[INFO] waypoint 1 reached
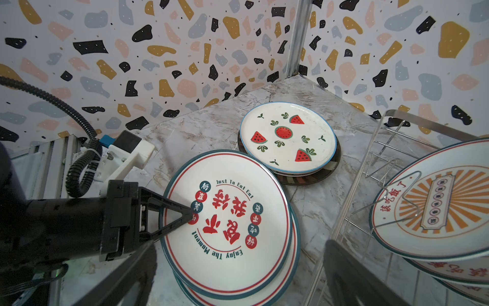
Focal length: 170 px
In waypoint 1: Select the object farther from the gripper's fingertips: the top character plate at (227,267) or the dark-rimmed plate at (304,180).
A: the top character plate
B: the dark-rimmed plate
B
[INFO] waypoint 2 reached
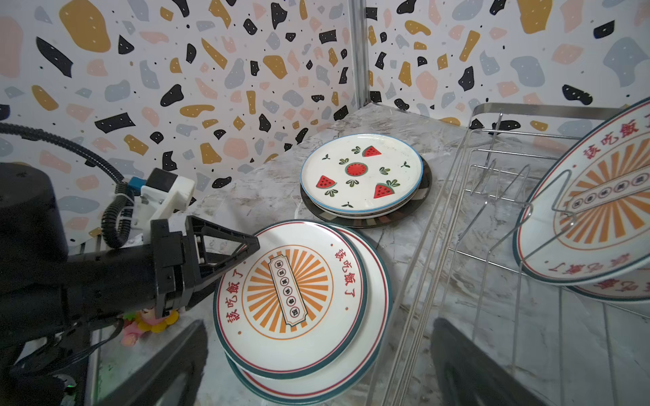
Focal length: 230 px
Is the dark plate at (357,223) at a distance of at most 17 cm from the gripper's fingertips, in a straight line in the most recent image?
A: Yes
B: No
B
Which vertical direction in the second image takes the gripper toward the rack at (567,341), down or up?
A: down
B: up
A
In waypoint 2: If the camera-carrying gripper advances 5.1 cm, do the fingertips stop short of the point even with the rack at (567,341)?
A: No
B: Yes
B
